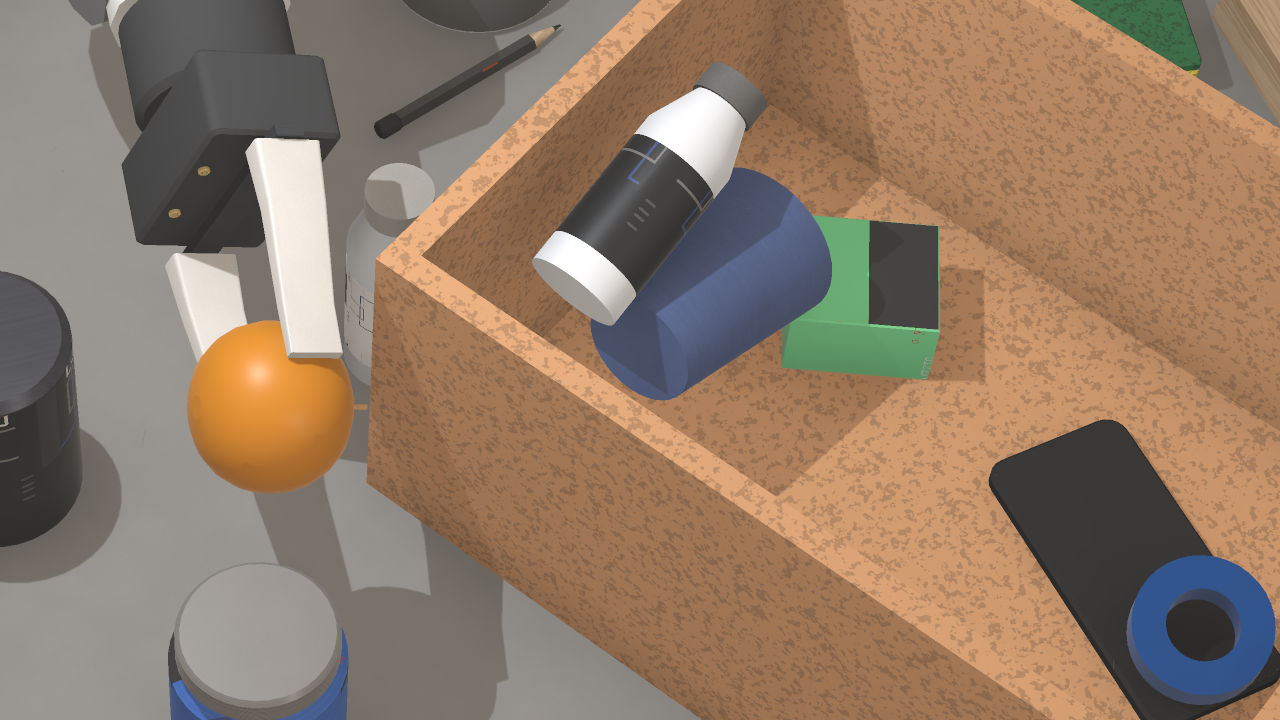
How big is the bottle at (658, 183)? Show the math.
Actual size ≈ 12.1 cm
Endpoints: (566, 300), (744, 77)
Size in the image = sqrt((744 - 566)^2 + (300 - 77)^2) = 285 px
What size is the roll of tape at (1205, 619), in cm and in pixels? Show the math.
Actual size ≈ 6.4 cm
Endpoints: (1167, 696), (1234, 564)
Size in the image = sqrt((1234 - 1167)^2 + (696 - 564)^2) = 148 px
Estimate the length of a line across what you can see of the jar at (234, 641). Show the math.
Actual size ≈ 6.7 cm
Endpoints: (170, 641), (345, 641)
Size in the image = 345 - 170 = 175 px
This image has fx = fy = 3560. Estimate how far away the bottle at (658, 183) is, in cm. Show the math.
Depth = focal length * actual size / size in the image = 3560 * 12.1 / 285 = 151.1 cm
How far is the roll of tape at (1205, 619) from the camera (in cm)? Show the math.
Depth = focal length * actual size / size in the image = 3560 * 6.4 / 148 = 153.9 cm
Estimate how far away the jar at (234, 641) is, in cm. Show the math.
Depth = focal length * actual size / size in the image = 3560 * 6.7 / 175 = 136.3 cm
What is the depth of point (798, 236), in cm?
154.0
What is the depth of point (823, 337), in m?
1.597
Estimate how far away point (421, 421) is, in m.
1.498
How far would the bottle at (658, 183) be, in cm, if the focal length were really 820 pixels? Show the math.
Depth = focal length * actual size / size in the image = 820 * 12.1 / 285 = 34.8 cm
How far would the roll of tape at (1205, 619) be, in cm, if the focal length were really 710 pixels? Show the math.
Depth = focal length * actual size / size in the image = 710 * 6.4 / 148 = 30.7 cm
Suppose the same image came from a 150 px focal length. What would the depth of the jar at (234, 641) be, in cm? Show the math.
Depth = focal length * actual size / size in the image = 150 * 6.7 / 175 = 5.7 cm
